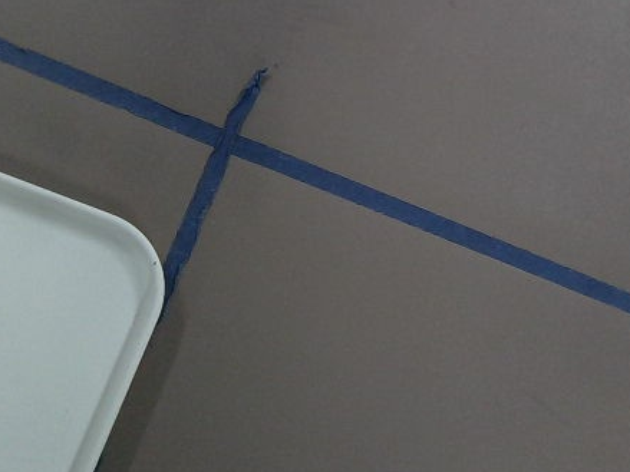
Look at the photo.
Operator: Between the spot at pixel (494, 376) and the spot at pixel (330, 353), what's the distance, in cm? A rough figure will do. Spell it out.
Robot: eight centimetres
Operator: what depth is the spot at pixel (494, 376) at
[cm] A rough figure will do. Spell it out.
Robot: thirty-two centimetres
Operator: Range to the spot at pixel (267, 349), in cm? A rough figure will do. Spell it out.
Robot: thirty-one centimetres
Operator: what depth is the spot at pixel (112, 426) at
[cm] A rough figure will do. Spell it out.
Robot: thirty centimetres
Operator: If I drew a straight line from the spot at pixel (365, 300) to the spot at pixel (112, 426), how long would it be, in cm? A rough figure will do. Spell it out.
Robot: twelve centimetres
